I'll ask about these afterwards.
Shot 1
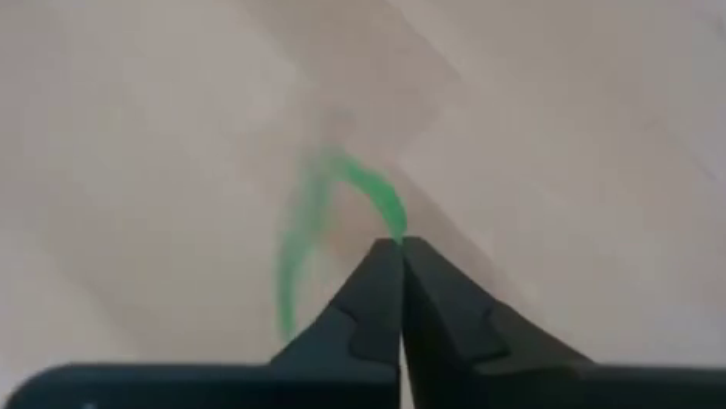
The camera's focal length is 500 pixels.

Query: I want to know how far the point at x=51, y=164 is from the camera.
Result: 8.2 inches
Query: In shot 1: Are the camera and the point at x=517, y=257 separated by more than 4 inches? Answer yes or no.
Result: yes
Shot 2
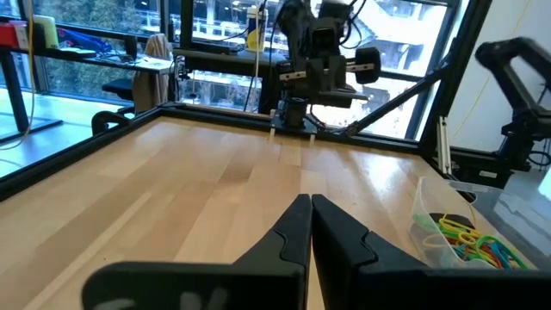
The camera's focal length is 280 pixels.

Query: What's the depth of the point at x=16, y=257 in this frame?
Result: 10.7 inches
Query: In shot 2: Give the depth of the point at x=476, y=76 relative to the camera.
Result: 98.1 inches
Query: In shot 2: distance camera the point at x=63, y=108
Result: 100.4 inches
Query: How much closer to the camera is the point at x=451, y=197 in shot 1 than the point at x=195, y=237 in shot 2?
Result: 5.1 inches
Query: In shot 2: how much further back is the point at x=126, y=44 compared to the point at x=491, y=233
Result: 53.1 inches
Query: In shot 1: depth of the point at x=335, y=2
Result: 8.3 inches
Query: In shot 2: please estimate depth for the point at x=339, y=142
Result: 29.8 inches
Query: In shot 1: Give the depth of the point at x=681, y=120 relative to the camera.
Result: 8.2 inches
